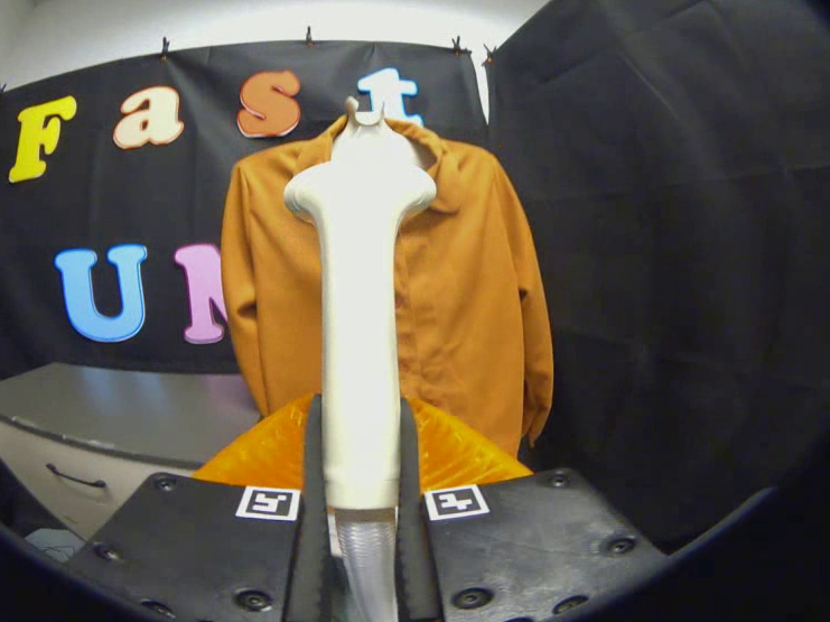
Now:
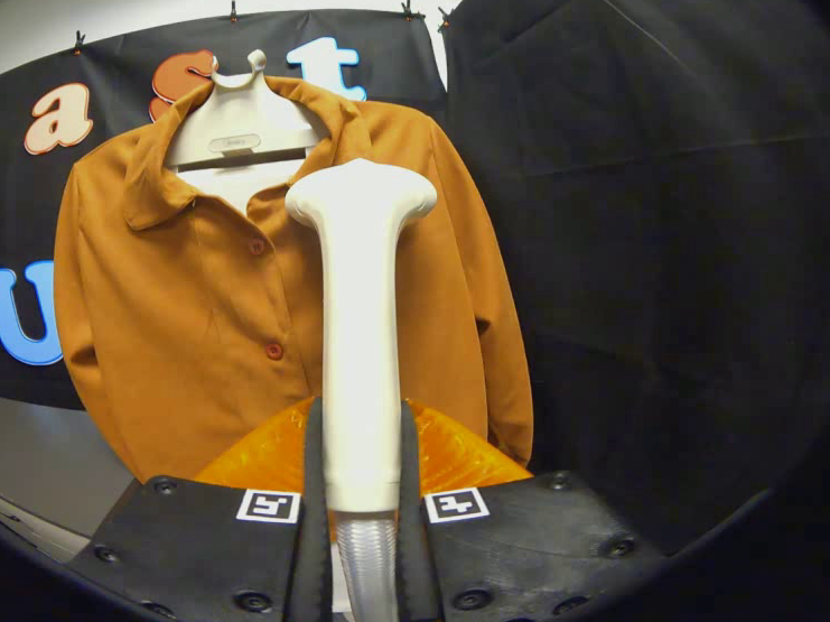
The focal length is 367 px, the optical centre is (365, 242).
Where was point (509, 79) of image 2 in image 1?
[542, 116]
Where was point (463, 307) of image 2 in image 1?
[512, 281]
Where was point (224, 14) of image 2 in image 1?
[301, 38]
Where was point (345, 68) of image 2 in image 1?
[406, 98]
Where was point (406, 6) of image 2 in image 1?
[455, 42]
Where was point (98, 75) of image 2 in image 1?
[185, 82]
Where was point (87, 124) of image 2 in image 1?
[178, 126]
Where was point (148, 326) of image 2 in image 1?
[307, 286]
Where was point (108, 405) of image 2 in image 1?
[259, 347]
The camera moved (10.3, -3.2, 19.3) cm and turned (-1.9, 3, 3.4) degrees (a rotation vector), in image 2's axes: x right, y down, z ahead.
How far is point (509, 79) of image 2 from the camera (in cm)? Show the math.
Match in image 1: (542, 116)
Lens distortion: too large to triangulate
Depth ≈ 80.0 cm
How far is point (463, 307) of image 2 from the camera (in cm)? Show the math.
Match in image 1: (512, 281)
Lens distortion: too large to triangulate
Depth ≈ 32.4 cm
